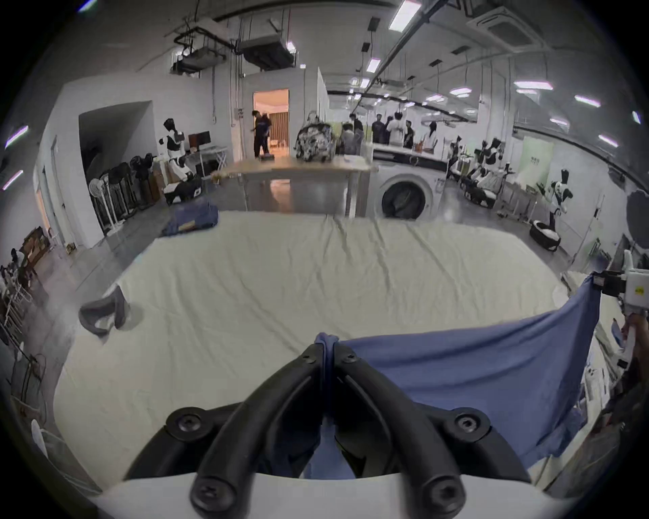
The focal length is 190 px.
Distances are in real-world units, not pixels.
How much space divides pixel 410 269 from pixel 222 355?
1.788 ft

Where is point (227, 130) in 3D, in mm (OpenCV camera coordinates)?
(-2762, -3688, 4220)

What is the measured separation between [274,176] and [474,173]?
4.893m

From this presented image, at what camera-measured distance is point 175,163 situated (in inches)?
93.63

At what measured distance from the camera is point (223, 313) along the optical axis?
395mm

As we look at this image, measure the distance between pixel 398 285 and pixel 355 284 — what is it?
0.119m

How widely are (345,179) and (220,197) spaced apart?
2.584 m

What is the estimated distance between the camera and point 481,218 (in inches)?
104.31

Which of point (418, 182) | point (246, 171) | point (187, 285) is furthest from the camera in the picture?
point (418, 182)

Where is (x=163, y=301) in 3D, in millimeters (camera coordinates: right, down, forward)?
(-435, 113, 393)

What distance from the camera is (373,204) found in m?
1.342

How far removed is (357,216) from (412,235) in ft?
2.395

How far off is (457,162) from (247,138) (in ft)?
22.510

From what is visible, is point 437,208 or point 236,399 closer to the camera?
point 236,399

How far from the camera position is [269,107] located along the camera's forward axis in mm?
4595

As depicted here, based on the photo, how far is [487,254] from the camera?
631 millimetres

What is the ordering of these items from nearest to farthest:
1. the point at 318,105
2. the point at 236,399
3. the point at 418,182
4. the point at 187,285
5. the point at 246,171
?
1. the point at 236,399
2. the point at 187,285
3. the point at 246,171
4. the point at 418,182
5. the point at 318,105

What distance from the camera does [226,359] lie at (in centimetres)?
31.0

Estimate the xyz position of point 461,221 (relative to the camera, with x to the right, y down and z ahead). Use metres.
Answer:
(2.120, -0.598, 2.458)

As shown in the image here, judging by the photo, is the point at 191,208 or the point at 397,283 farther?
the point at 191,208

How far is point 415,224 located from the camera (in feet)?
2.641

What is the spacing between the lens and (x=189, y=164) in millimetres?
3789

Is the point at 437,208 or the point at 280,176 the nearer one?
the point at 280,176
